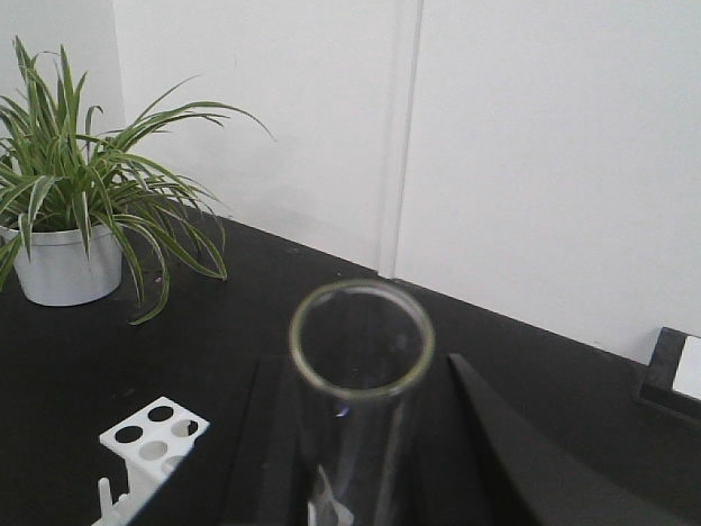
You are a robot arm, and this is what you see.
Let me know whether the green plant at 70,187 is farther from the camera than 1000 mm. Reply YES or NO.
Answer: NO
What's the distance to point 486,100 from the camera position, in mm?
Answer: Depth: 803 mm.
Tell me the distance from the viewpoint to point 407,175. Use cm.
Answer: I'd say 91.8 cm.
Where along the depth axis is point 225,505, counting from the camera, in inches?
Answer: Roughly 2.9 in from the viewpoint.
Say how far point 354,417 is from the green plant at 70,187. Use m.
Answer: My estimate is 0.782 m.
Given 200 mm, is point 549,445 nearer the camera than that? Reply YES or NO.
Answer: YES
